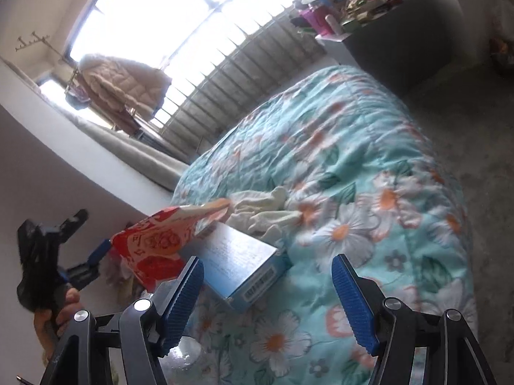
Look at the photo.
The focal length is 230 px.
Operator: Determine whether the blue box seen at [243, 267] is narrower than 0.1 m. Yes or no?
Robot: Yes
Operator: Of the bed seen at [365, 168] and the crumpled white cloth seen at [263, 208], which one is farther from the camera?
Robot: The farther one is the crumpled white cloth.
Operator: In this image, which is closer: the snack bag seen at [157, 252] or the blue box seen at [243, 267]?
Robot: The blue box is closer to the camera.
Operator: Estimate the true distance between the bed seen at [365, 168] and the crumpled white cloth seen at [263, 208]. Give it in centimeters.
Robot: It's about 12.6 cm.
